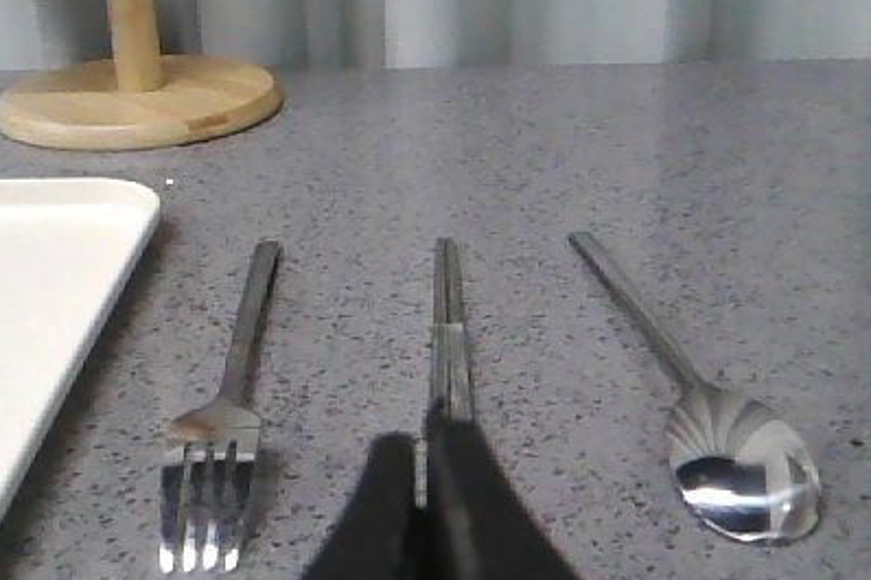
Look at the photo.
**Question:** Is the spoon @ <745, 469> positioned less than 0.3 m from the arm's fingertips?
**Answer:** Yes

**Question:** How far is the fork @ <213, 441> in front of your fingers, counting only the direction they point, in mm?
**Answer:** Close to 136 mm.

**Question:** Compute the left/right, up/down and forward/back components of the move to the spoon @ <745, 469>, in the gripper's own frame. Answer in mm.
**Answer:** Go 80 mm right, 84 mm down and 133 mm forward.

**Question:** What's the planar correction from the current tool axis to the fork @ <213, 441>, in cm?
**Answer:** The alignment correction needed for the fork @ <213, 441> in the end effector's frame is 5.3 cm left and 7.8 cm down.

